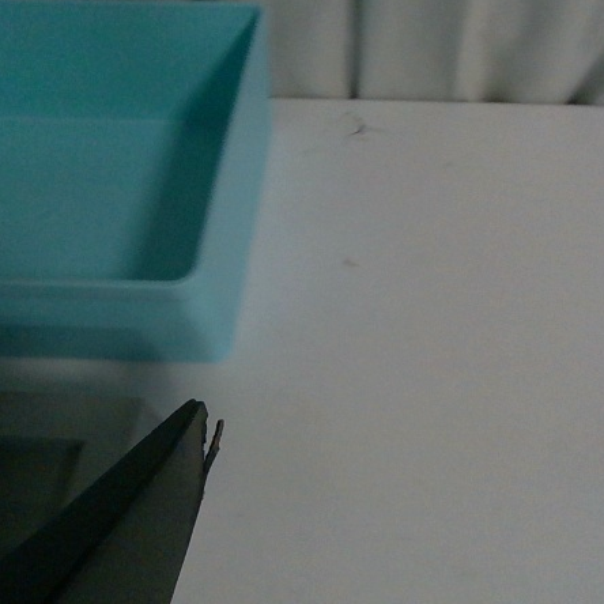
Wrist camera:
* **the square-recess cube near (6, 421) L/R:** left
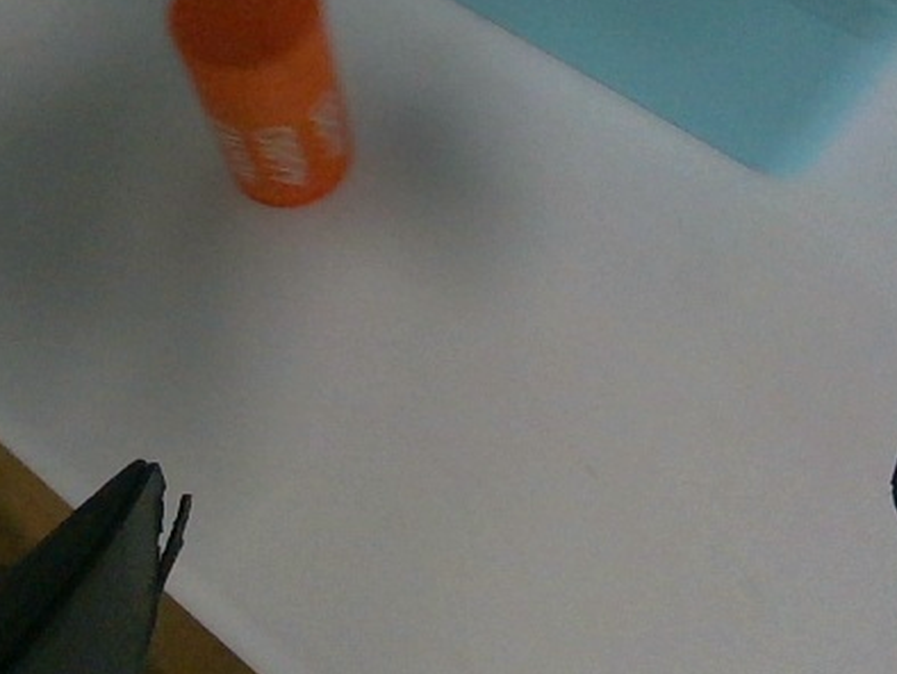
* **the cylinder L/R:** left
